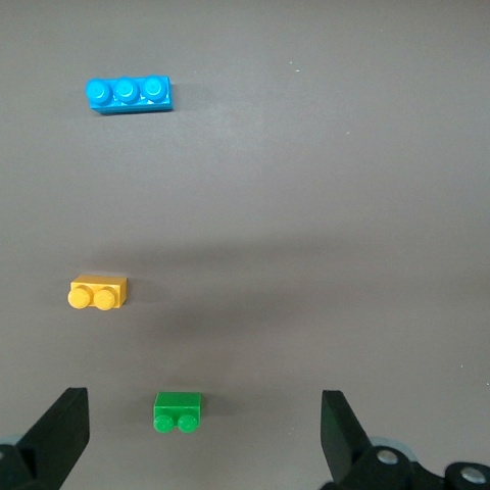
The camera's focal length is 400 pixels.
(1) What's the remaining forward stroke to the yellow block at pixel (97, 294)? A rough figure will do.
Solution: That'd be 32 centimetres.
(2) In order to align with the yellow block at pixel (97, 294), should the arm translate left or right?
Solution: Looks like left.
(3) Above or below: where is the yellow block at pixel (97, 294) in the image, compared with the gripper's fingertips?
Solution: In the image, the yellow block at pixel (97, 294) is above the gripper's fingertips.
